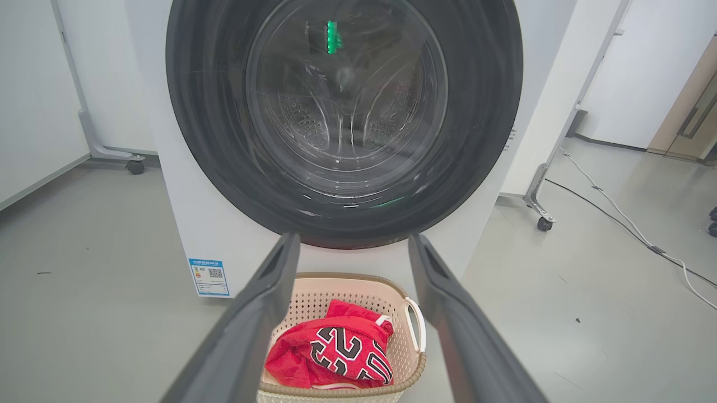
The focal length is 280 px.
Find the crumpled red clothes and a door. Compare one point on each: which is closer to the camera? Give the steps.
Crumpled red clothes: pixel (330, 353), depth ≈ 45.6 cm
Door: pixel (482, 129), depth ≈ 40.2 cm
Compare the depths: 40.2 < 45.6
Closer to the camera: door
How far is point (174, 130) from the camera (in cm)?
42.9
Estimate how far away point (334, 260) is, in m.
0.559
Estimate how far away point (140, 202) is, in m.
0.928
